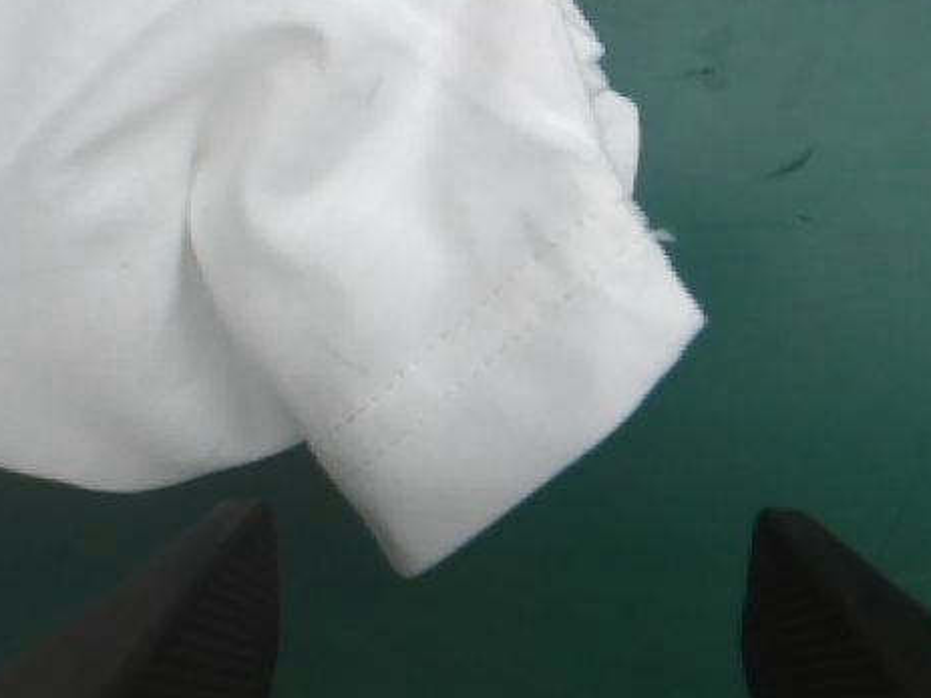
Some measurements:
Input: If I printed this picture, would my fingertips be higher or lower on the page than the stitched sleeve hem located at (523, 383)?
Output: Lower
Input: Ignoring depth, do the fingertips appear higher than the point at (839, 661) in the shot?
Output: Yes
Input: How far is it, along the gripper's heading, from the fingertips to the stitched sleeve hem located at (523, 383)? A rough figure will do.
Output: 2 centimeters
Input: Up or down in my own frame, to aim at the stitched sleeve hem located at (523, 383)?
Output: Up
